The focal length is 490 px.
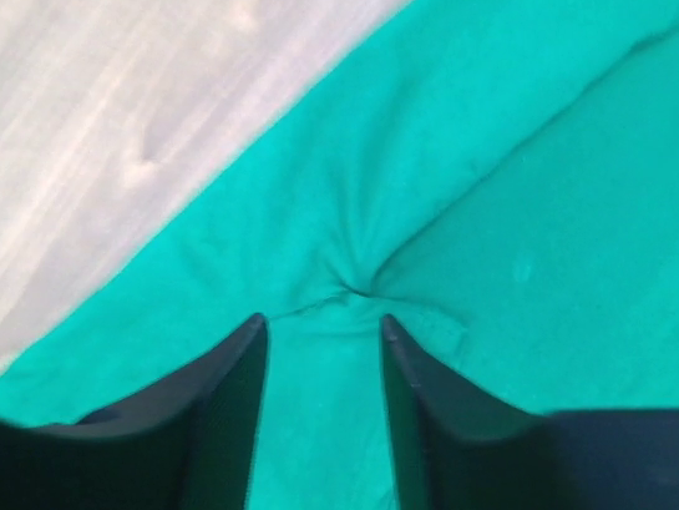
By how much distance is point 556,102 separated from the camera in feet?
0.861

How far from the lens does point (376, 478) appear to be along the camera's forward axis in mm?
262

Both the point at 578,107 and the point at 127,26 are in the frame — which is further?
the point at 127,26

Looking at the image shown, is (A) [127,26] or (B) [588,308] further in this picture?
(A) [127,26]

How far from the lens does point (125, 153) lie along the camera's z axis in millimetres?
295

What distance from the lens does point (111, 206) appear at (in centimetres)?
29.4

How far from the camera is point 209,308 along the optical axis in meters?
0.276

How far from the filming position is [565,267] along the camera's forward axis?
0.258 metres

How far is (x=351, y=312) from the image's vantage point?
267mm

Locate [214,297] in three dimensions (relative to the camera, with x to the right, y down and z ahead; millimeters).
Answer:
(-71, 24, 277)

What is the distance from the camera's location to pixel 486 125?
0.873 feet

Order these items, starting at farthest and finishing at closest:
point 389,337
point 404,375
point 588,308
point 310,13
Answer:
point 310,13 → point 588,308 → point 389,337 → point 404,375

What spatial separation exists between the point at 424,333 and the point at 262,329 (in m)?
0.144

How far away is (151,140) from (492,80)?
0.200 meters

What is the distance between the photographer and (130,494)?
5.6 centimetres

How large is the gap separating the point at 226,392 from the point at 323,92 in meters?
0.212

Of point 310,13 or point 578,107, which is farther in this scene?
point 310,13

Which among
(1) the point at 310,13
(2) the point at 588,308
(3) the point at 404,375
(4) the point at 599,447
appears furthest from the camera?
(1) the point at 310,13

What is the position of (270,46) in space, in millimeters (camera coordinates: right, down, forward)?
(-40, -121, 286)

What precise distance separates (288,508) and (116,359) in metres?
0.130

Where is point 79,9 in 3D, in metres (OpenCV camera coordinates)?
(-0.162, -0.152, 0.303)

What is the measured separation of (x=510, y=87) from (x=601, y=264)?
0.107 metres

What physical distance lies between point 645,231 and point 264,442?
235 mm
